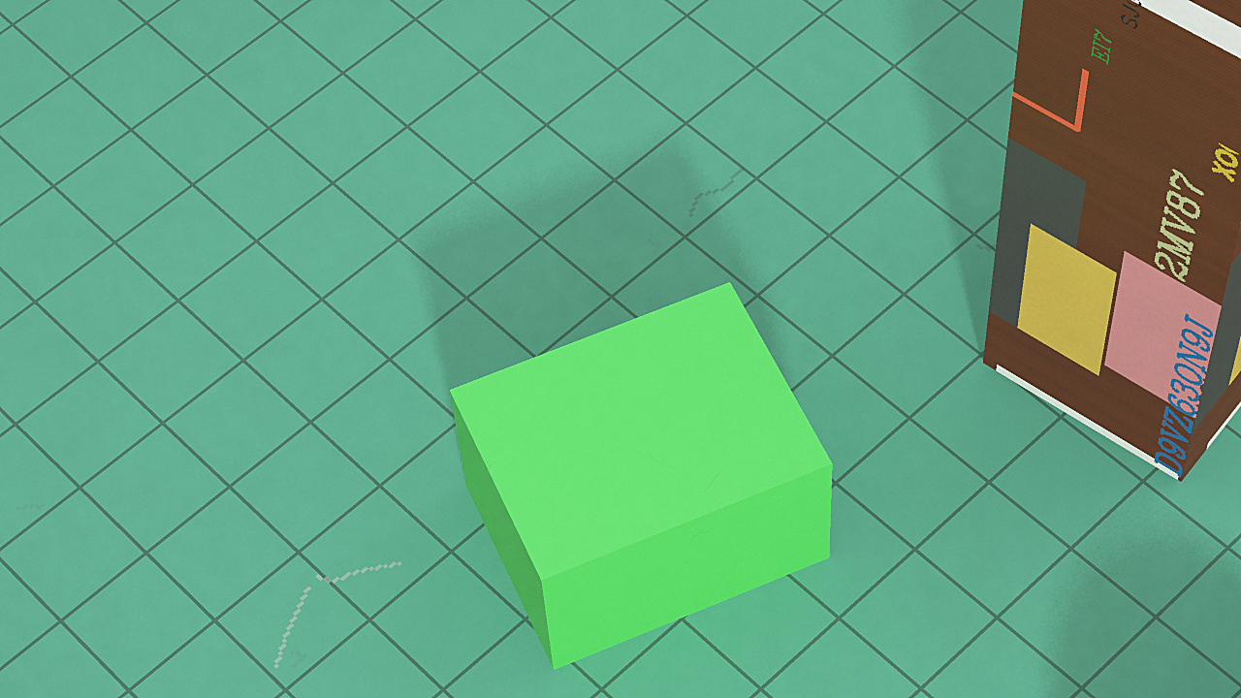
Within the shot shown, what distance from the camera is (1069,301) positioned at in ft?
1.35

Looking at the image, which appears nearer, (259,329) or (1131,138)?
(1131,138)

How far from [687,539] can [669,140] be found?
90 mm

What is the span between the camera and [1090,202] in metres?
0.39

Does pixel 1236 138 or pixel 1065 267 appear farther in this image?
pixel 1065 267

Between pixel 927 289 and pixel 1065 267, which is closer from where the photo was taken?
pixel 1065 267

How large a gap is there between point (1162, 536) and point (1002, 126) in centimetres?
7.9

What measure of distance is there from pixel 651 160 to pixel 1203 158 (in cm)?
12.0

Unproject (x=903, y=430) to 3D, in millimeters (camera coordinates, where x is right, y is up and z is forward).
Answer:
(43, -12, 434)

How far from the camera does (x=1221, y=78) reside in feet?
1.16

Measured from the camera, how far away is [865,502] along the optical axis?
0.43 meters

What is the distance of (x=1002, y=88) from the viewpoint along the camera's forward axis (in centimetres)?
47.0

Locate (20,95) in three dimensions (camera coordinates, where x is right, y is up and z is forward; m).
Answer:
(-0.100, 0.042, 0.478)

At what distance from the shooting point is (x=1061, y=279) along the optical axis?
40.9 cm

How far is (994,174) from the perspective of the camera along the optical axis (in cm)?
46.0

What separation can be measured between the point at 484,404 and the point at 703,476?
0.03 meters

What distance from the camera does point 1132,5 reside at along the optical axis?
355 mm

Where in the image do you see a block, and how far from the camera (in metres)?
[644, 473], 0.401 metres
